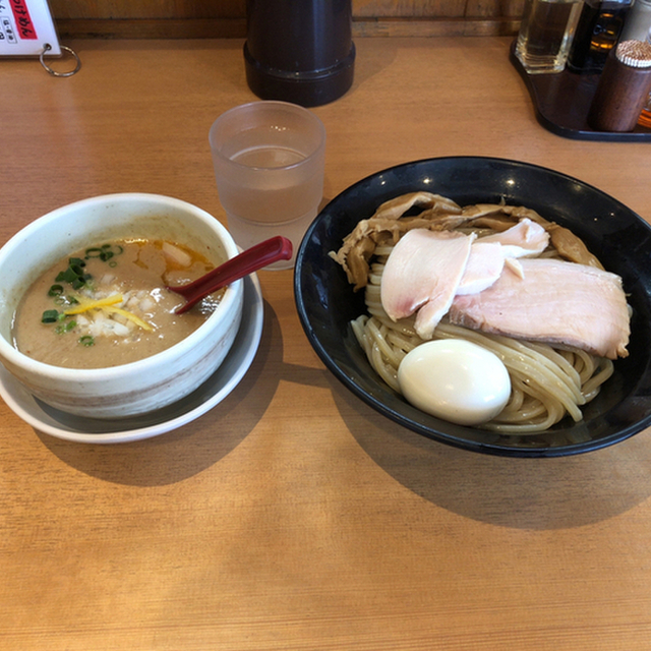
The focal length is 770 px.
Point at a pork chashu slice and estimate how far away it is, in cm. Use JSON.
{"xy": [552, 307], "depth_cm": 40.4}
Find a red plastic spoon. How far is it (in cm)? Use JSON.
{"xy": [234, 270], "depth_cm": 36.8}
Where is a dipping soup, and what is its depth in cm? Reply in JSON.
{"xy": [110, 304], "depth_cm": 38.6}
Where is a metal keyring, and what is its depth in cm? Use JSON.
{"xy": [55, 72], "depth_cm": 63.2}
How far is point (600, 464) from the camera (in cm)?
38.7
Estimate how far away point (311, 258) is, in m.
0.405
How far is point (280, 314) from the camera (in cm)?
45.1
